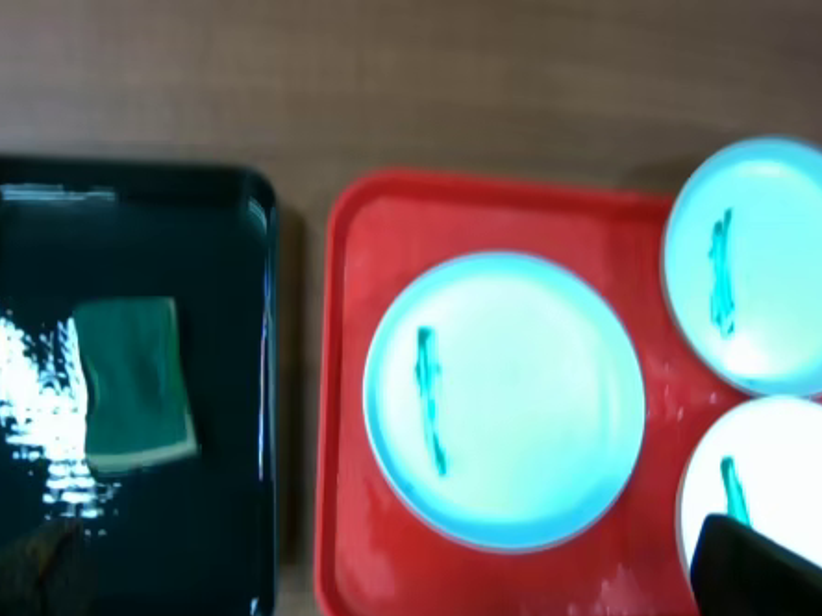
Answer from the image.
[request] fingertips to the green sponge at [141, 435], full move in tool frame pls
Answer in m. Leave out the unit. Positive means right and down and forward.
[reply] -0.137, 0.120, 0.196
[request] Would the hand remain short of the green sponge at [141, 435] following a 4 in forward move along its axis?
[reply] Yes.
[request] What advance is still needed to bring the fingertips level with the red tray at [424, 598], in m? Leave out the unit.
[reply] 0.183
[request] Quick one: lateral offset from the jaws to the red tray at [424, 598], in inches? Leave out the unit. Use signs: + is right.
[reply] 0.7
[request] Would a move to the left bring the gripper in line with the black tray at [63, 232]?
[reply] Yes.
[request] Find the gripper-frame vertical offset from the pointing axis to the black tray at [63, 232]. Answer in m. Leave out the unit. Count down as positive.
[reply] 0.032
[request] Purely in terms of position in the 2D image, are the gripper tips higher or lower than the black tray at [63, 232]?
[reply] Lower.
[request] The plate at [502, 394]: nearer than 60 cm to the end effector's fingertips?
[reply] Yes.
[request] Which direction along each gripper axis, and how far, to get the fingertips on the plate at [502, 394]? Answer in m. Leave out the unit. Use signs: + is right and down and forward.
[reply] 0.070, 0.136, 0.265
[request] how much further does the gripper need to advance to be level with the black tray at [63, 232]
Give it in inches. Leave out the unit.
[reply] 11.1
